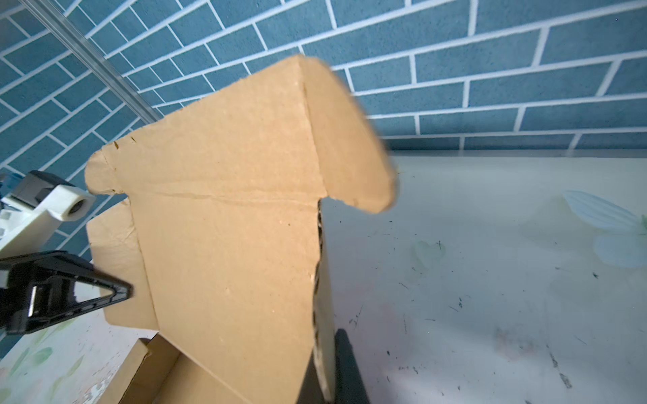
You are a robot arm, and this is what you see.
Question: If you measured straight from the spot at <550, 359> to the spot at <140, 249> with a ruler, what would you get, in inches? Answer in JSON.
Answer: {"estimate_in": 16.0}

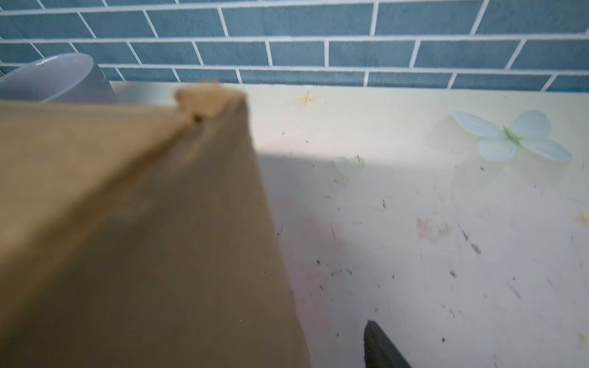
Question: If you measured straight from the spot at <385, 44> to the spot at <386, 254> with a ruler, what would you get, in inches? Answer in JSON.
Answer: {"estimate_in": 11.3}

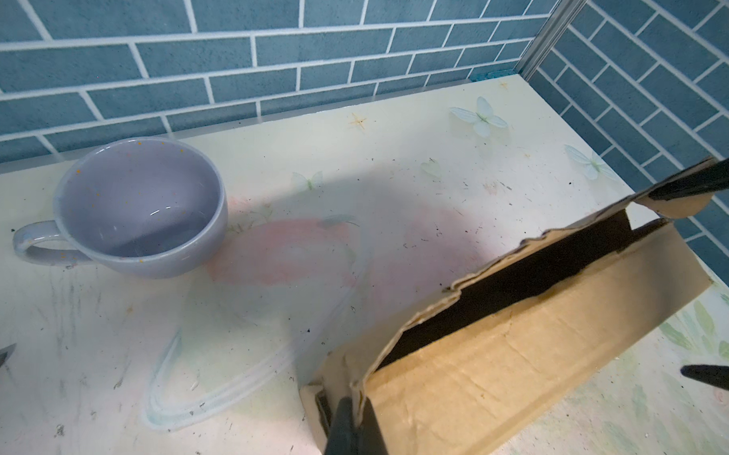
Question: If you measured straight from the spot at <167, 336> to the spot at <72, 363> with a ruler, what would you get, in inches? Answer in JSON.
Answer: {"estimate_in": 2.8}

